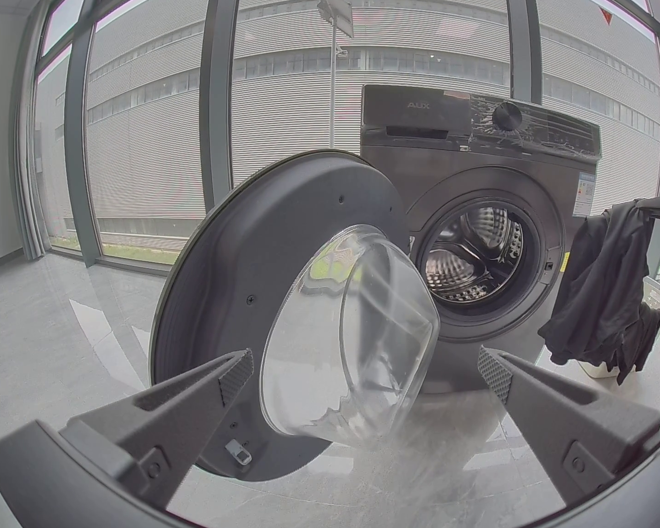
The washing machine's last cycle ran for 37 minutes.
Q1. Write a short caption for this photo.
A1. A gripper reaches toward an open washing machine beside tall windows.

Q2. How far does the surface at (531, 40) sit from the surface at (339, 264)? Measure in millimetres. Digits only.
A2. 1292

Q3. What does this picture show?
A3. A two-jawed gripper is in front of a dark front-loading washing machine with its door open, in a room with tall windows, and dark cloth hangs on the right.

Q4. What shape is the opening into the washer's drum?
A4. Round

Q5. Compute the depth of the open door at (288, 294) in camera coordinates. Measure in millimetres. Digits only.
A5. 209

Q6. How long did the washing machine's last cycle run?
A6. 37 minutes

